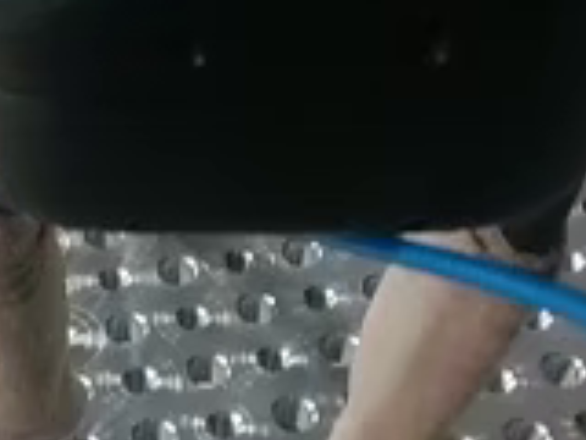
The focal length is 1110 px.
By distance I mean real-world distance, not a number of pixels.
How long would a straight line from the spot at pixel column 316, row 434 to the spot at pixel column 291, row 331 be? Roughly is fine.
The distance is about 0.03 m.
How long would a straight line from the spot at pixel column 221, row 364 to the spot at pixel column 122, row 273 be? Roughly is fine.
The distance is about 0.03 m.
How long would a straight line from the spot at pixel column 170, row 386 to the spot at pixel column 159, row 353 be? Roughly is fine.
The distance is about 0.01 m.
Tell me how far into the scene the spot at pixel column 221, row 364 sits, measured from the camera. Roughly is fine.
The depth is 0.23 m.
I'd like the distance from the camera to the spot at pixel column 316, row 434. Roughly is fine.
Estimated at 0.22 m.
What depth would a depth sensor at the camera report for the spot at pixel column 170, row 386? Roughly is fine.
Approximately 0.22 m.
